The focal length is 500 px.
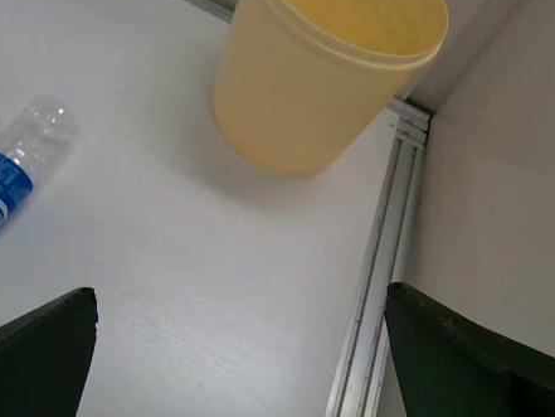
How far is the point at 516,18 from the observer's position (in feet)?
2.37

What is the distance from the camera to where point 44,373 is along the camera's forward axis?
10.9 cm

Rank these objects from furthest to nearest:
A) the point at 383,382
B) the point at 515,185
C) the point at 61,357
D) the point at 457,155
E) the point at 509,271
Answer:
the point at 457,155 → the point at 383,382 → the point at 515,185 → the point at 509,271 → the point at 61,357

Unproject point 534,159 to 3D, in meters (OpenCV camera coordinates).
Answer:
(0.272, -0.052, 0.538)

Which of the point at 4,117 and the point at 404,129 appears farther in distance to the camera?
the point at 404,129

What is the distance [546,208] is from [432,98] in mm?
443

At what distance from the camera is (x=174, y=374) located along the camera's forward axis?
20.25 inches

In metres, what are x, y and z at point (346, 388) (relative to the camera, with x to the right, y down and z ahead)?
(0.081, 0.213, 0.581)

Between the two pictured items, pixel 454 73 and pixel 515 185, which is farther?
pixel 454 73

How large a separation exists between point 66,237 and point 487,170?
50.6 centimetres

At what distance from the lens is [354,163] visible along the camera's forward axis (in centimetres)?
75.9

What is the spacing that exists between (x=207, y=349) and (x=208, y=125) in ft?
1.02

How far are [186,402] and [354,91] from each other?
0.38 metres

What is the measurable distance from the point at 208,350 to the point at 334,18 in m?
0.49

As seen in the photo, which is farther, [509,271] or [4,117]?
[4,117]

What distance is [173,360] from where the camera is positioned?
0.52m

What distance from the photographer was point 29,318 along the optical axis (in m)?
0.11

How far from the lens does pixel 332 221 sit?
0.69 meters

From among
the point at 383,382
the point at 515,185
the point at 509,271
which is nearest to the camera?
the point at 509,271

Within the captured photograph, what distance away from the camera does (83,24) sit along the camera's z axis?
70.0 centimetres

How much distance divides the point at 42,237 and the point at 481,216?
49.9cm

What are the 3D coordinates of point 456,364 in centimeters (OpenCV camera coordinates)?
(3.4, 3.0, 9.5)

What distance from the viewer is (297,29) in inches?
19.69
